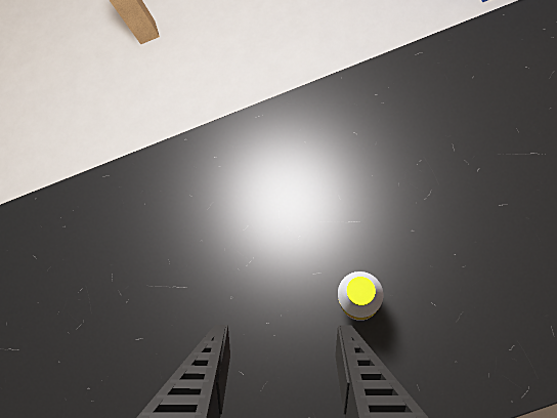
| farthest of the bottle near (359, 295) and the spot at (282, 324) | The spot at (282, 324). |
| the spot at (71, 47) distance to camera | 172.1 centimetres. |
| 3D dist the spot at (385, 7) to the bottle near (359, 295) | 139.8 centimetres. |
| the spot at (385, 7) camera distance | 151.5 centimetres. |
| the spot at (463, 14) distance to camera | 145.0 centimetres. |
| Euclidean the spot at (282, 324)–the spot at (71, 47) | 167.1 centimetres. |
